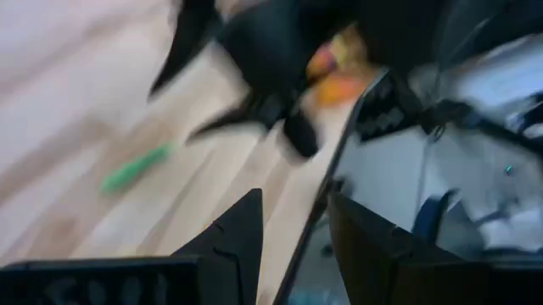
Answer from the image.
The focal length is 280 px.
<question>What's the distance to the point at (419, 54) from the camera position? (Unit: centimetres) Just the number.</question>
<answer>13.4</answer>
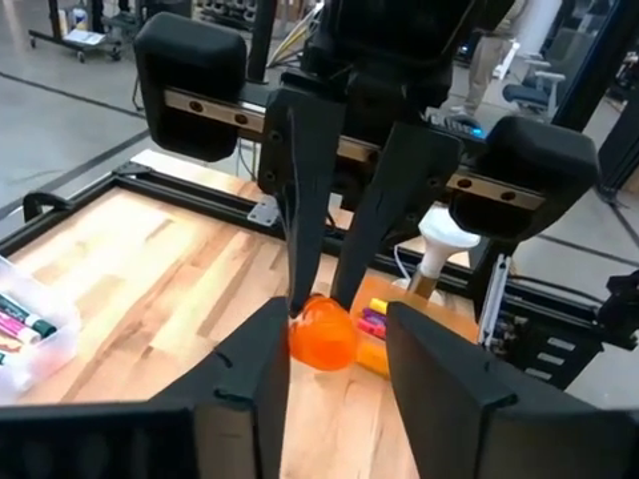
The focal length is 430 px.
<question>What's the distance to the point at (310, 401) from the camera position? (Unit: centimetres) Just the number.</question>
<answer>54.2</answer>
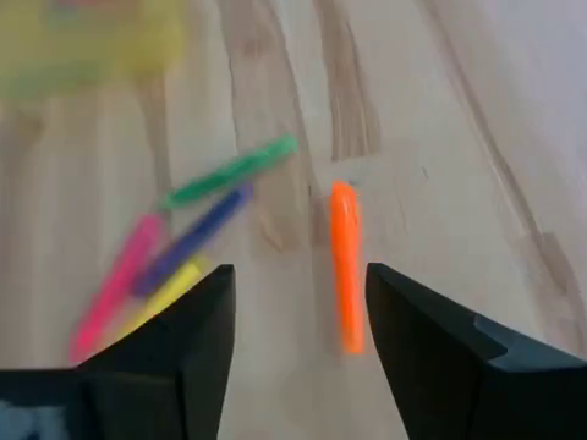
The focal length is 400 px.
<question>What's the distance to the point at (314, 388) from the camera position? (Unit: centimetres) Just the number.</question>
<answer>19.3</answer>
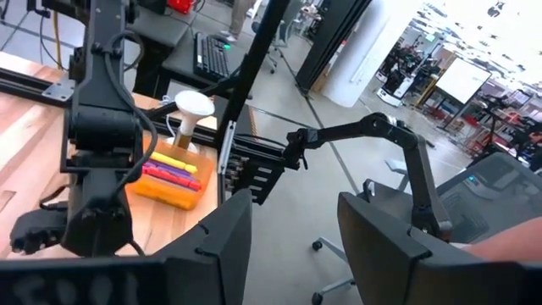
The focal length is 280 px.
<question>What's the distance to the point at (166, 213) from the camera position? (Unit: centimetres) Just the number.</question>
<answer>57.6</answer>
